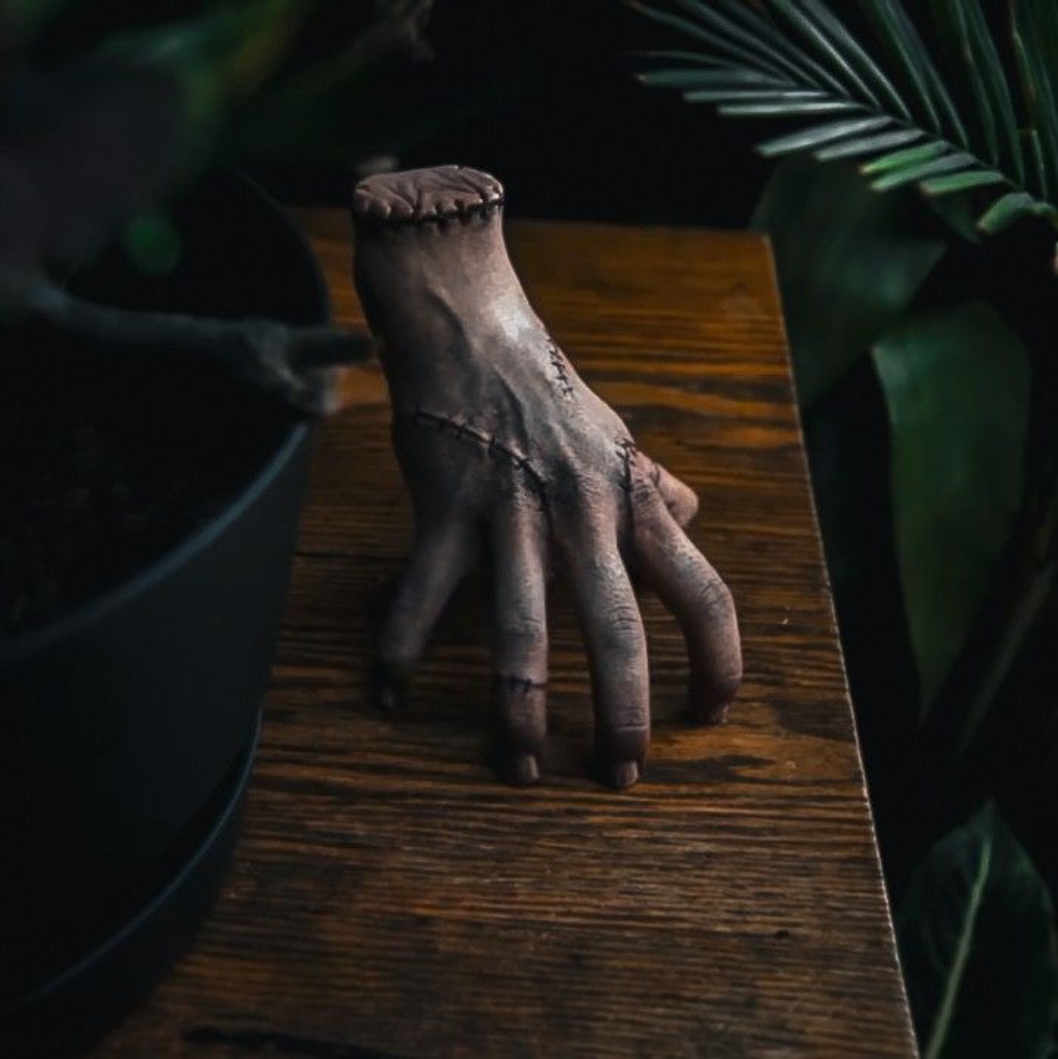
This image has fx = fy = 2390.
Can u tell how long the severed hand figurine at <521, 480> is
18.8 cm
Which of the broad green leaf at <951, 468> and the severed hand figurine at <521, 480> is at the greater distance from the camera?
the broad green leaf
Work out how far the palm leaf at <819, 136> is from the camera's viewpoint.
78.0 cm
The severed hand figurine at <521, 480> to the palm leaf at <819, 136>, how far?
17.2 cm
